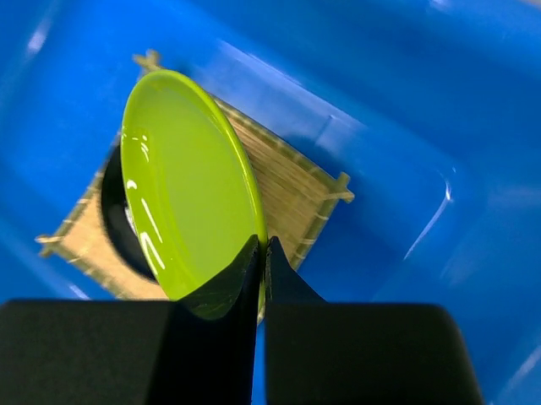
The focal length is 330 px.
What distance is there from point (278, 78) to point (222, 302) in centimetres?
24.3

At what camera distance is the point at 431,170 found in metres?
0.248

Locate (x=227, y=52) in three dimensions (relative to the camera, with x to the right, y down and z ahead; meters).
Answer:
(-0.045, -0.132, 0.295)

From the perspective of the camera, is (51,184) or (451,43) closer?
(451,43)

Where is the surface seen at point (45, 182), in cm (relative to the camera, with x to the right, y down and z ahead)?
(-24.9, -1.9, 35.1)

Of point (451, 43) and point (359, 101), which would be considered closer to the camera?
point (451, 43)

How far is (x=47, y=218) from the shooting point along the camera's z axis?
1.147 feet

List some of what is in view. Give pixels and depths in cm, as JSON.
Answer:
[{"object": "mat", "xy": [297, 191], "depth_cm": 26.7}, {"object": "plate", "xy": [178, 202], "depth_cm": 21.2}]

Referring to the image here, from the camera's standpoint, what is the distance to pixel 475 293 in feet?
0.789

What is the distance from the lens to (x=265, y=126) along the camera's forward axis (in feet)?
0.937

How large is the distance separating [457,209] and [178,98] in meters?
0.208

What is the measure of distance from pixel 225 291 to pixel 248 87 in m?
0.240

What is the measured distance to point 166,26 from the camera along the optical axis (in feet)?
1.021

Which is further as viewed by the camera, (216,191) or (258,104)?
(258,104)

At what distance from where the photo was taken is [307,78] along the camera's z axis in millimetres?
273

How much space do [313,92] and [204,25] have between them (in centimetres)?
12.1

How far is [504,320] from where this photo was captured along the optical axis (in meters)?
0.237

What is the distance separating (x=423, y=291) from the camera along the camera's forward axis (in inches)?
9.74
